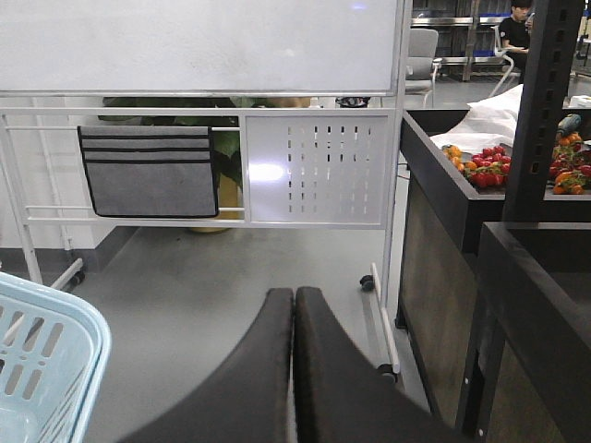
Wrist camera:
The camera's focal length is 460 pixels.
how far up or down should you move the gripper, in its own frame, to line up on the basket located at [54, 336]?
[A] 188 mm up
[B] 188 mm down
[B]
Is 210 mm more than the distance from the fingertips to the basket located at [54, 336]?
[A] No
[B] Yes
[A]
